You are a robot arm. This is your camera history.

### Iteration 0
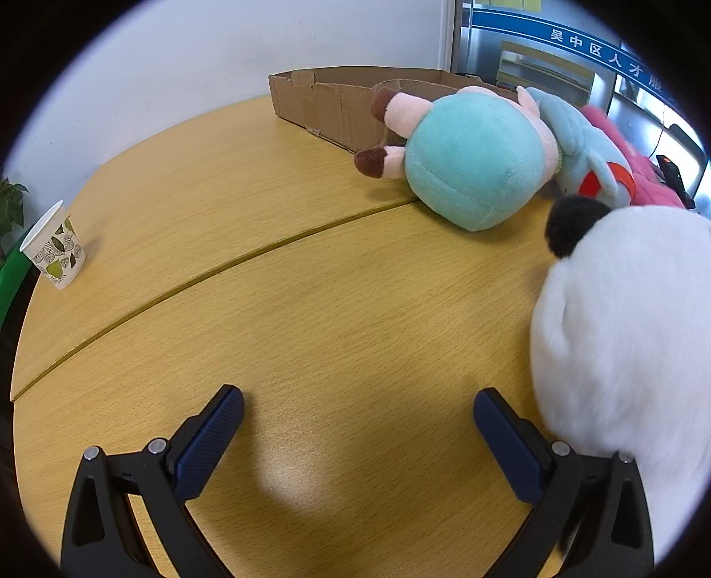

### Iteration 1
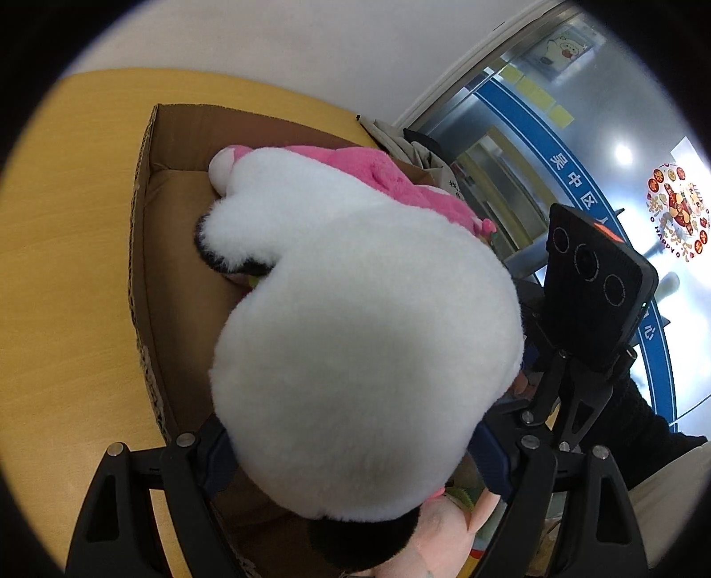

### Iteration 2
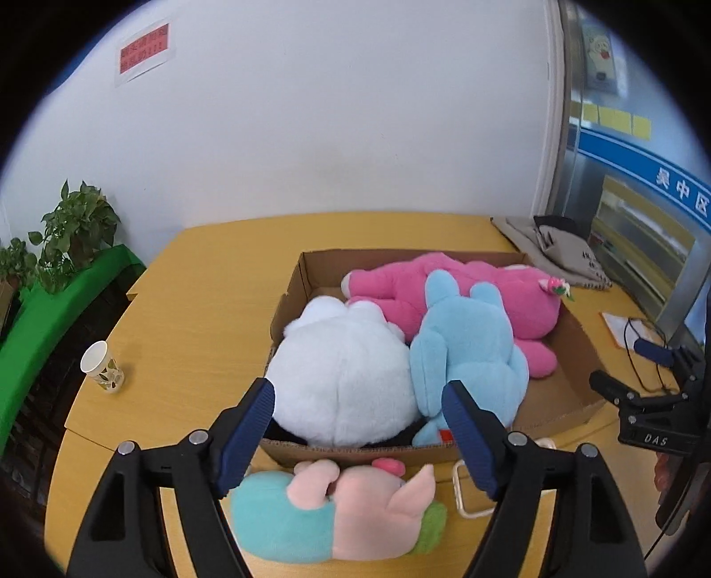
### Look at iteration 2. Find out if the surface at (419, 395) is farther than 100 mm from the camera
yes

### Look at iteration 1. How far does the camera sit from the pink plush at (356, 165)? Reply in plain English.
Roughly 222 mm.

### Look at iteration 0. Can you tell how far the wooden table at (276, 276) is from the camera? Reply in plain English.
Roughly 165 mm.

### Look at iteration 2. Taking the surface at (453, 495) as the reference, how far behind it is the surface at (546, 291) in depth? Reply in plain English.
My estimate is 95 mm.

